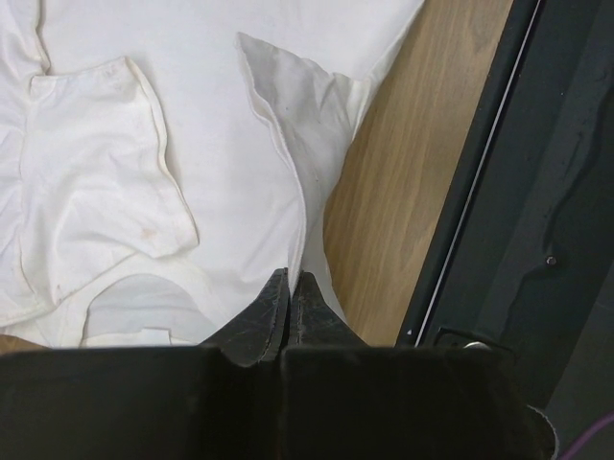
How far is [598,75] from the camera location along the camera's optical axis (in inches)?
11.35

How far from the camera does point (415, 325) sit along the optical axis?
1.144 ft

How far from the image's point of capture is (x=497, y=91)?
0.988 feet

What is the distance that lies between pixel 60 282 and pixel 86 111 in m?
0.169

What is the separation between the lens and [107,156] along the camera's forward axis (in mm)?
337

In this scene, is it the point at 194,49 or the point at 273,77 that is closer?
the point at 273,77

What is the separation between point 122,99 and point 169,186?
0.086m

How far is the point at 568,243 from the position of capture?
0.312 meters

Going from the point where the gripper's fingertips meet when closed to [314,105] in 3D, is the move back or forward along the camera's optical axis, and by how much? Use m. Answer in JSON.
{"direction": "forward", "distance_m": 0.066}

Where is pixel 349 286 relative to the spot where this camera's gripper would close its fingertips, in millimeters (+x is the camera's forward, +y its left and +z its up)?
(195, -43, -30)

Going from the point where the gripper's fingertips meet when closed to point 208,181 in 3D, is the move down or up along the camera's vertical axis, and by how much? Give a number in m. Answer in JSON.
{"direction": "up", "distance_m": 0.065}

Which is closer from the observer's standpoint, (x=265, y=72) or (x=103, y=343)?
(x=265, y=72)

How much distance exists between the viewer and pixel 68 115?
0.333 m

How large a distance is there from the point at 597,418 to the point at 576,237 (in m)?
0.169

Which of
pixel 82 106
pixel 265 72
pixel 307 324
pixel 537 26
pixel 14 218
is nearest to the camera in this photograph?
pixel 307 324

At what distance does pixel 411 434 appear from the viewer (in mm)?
29

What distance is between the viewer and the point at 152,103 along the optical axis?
0.329 m

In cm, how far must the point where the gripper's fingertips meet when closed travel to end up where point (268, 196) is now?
19.5

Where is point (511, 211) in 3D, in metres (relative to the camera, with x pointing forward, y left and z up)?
(0.314, -0.170, 0.020)

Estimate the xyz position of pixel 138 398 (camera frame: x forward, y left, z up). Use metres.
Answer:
(0.031, 0.014, -0.014)

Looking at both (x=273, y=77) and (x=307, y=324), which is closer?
(x=307, y=324)

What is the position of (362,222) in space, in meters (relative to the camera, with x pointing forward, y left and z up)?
(0.333, -0.047, 0.011)

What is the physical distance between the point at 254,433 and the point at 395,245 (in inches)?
11.23

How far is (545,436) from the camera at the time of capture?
1.130 feet

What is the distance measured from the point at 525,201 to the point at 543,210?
1.7 cm

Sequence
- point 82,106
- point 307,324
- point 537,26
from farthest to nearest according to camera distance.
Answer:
point 82,106
point 537,26
point 307,324

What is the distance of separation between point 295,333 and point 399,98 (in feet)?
0.900
